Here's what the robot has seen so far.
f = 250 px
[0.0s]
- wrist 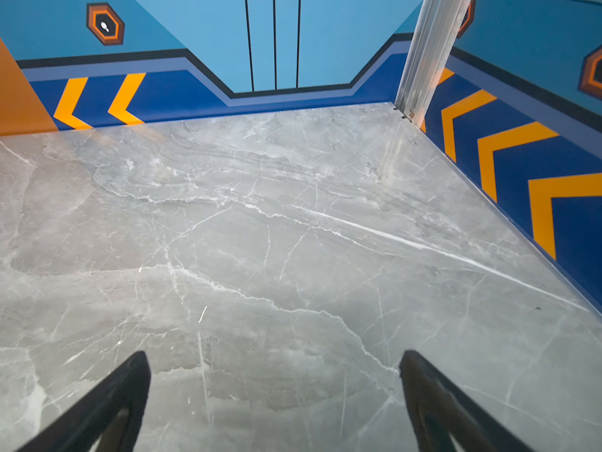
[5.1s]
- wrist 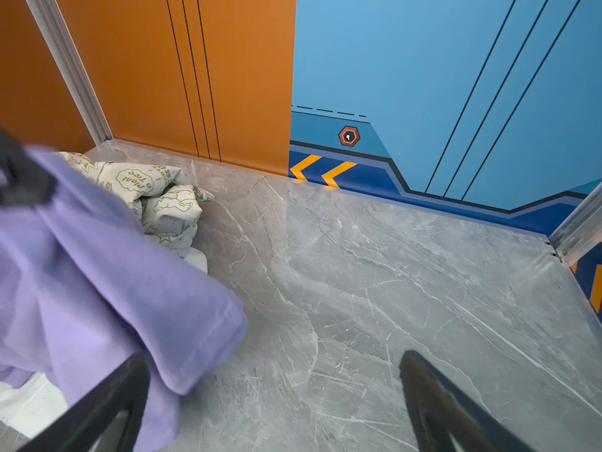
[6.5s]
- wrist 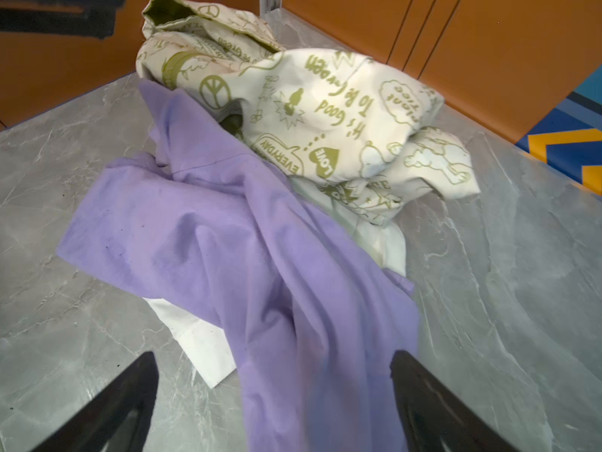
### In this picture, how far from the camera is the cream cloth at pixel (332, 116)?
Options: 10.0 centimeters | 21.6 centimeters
21.6 centimeters

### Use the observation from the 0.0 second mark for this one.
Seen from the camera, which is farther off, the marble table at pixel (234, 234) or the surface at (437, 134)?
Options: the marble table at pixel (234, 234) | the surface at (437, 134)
the surface at (437, 134)

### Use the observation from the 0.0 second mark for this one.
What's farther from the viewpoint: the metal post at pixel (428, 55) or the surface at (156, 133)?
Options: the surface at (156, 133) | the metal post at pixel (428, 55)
the metal post at pixel (428, 55)

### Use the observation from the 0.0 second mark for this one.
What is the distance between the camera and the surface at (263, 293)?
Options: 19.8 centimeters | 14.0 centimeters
19.8 centimeters

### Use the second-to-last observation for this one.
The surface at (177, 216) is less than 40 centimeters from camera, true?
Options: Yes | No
Yes

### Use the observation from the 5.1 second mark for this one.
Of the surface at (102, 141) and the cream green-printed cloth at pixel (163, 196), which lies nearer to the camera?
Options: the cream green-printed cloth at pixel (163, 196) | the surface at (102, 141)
the cream green-printed cloth at pixel (163, 196)

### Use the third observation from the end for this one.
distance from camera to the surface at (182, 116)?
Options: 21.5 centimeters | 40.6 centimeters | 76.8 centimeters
40.6 centimeters

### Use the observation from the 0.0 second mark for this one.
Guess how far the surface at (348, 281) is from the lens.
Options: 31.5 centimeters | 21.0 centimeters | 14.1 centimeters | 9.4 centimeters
21.0 centimeters

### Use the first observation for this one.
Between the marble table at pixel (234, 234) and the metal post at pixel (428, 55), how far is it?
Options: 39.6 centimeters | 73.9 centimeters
39.6 centimeters

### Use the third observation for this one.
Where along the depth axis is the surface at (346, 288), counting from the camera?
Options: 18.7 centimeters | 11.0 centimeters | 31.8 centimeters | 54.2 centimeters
18.7 centimeters

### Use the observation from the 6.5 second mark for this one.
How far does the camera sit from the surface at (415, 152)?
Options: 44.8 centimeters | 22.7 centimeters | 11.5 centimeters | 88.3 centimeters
22.7 centimeters

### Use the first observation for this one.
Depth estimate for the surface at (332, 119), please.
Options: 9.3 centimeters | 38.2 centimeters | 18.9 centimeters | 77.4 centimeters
38.2 centimeters

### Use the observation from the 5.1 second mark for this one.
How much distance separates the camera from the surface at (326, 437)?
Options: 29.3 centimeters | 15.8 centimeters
29.3 centimeters

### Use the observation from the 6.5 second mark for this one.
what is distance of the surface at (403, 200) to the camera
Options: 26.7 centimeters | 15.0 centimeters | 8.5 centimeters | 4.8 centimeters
26.7 centimeters

